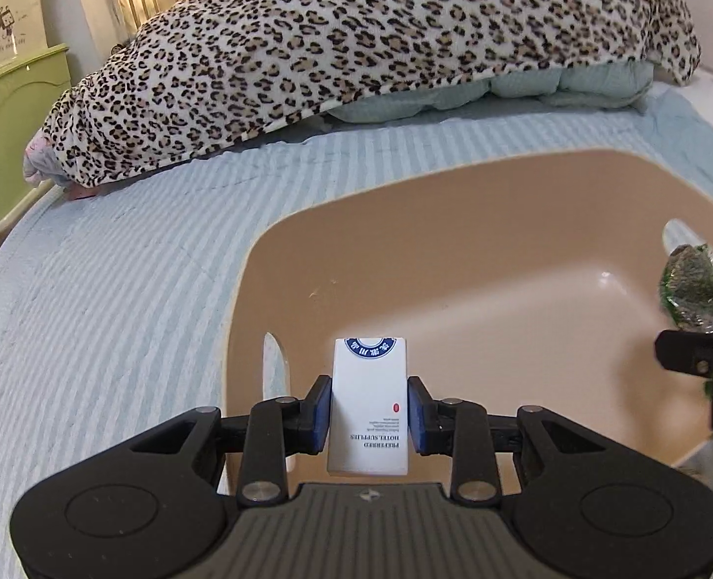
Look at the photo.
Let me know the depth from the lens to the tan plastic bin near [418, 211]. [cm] 23.4 centimeters
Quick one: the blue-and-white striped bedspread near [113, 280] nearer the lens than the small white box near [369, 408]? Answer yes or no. no
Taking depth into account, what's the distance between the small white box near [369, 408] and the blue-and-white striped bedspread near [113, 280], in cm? 42.0 centimeters
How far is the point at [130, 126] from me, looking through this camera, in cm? 56.7 centimeters
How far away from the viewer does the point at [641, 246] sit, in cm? 22.9 centimeters
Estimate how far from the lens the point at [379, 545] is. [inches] 1.8 inches
